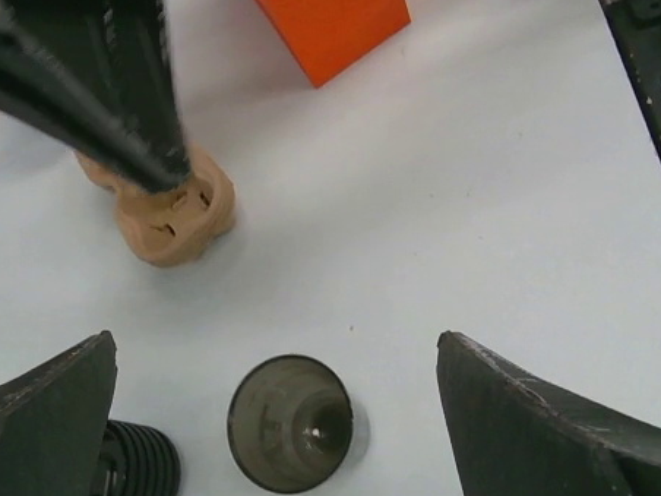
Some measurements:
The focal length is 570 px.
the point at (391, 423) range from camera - 43.1cm
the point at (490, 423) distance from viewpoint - 11.6cm
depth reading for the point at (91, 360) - 12.7cm
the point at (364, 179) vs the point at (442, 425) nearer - the point at (442, 425)
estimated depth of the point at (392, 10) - 54.8cm
